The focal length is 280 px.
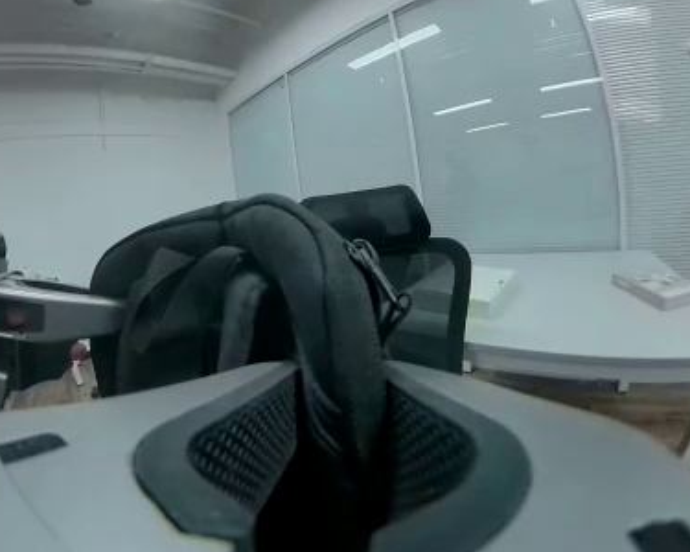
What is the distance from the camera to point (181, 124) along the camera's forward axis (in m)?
2.332

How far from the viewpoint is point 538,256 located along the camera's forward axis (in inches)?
46.44

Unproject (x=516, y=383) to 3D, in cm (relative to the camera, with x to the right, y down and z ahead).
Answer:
(36.3, 23.9, 53.9)

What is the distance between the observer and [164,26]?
1.724 metres

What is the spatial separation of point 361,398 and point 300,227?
0.068m

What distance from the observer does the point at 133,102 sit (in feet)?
6.428

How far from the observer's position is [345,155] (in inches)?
70.61

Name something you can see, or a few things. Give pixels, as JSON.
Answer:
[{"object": "book", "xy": [659, 286]}]

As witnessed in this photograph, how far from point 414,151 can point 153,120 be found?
8.411ft

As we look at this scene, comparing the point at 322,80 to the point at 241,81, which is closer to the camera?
the point at 322,80

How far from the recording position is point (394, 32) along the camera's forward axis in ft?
4.176

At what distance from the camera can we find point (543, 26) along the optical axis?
2.656ft

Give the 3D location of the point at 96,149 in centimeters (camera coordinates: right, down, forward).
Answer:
(-230.2, -107.7, 183.2)

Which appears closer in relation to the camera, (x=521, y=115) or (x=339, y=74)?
(x=521, y=115)

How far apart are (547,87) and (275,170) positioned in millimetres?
2082

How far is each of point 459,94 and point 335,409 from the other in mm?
1601

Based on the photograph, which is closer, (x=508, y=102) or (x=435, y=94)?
(x=508, y=102)

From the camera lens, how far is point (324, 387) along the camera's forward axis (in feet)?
0.325
